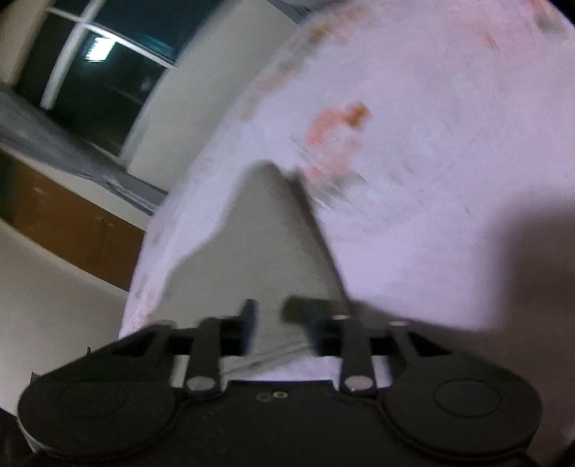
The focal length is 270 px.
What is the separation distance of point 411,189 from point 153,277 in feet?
2.393

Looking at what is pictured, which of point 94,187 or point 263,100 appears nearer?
point 263,100

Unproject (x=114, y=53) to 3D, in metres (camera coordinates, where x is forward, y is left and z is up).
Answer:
(1.221, 1.211, 1.368)

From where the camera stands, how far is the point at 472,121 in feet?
0.388

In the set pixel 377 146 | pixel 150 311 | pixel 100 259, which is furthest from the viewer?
pixel 100 259

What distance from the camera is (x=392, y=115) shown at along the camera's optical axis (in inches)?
7.20

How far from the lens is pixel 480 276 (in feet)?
0.293

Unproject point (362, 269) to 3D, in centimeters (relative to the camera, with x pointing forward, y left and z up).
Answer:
(14.7, -4.4, -1.3)

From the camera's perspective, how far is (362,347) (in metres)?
0.075

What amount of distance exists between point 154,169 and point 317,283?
2007 millimetres

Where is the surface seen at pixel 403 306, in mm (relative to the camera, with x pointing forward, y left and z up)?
(115, -56, -29)

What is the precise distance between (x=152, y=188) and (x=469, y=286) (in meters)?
2.085

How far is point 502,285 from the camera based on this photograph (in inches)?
3.14

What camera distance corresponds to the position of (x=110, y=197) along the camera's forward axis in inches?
70.31

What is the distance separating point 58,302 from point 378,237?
9.082 ft

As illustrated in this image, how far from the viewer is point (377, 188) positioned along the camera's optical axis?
166 millimetres

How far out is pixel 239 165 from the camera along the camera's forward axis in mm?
455

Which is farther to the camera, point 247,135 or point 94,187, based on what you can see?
point 94,187

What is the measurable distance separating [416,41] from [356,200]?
8.23 inches

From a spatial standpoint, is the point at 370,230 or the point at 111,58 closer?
the point at 370,230

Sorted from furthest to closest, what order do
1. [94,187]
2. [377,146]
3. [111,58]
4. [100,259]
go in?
1. [100,259]
2. [94,187]
3. [111,58]
4. [377,146]

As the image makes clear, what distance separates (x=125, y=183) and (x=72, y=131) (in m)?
0.717

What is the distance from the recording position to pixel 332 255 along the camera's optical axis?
17.0 centimetres
